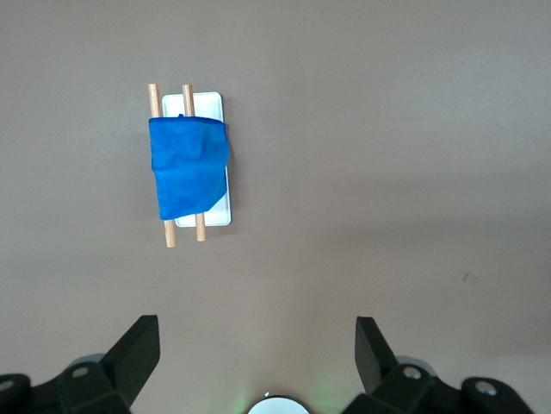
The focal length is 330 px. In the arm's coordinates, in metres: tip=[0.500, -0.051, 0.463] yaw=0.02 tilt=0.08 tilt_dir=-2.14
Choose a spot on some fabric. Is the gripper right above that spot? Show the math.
Fabric: at (190, 148)
Where the gripper would land: (284, 205)
Gap right in the image: about -0.135 m
Gap up in the image: about 0.104 m
Image right, in the arm's axes = (cos(yaw), sin(yaw)) = (cos(0.02), sin(0.02)) = (1.000, 0.020)
Image up, in the arm's axes = (-sin(yaw), cos(yaw)) = (-0.020, 1.000)
Move = gap right * image right + gap up * image up = -0.135 * (1.000, 0.020) + 0.104 * (-0.020, 1.000) = (-0.137, 0.101) m
New position = tip + move = (0.500, -0.051) + (-0.137, 0.101) = (0.363, 0.050) m
Length of the move = sqrt((-0.137)^2 + 0.101^2) = 0.170 m
Lined up (within 0.02 m)? 0.170 >= 0.02, so no
